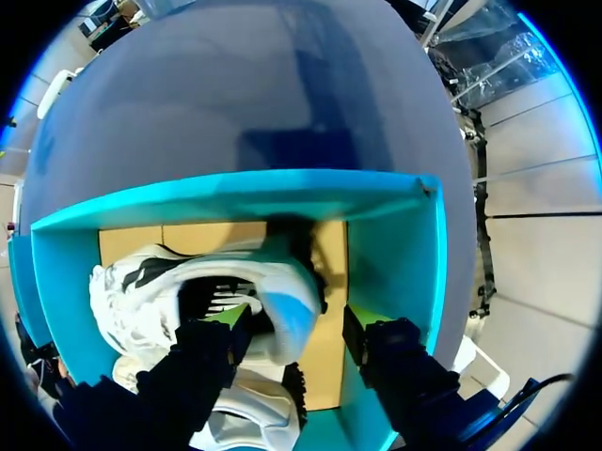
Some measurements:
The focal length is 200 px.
Question: Which of the two, the surface at x=149, y=115 or the surface at x=445, y=250, is further from the camera?
Answer: the surface at x=149, y=115

Question: Nearer to camera: the shoebox at x=236, y=192, or the surface at x=426, y=152?
Answer: the shoebox at x=236, y=192

Question: Find the distance between the surface at x=415, y=147 and the camera. [centimeters]
Answer: 21.8 cm

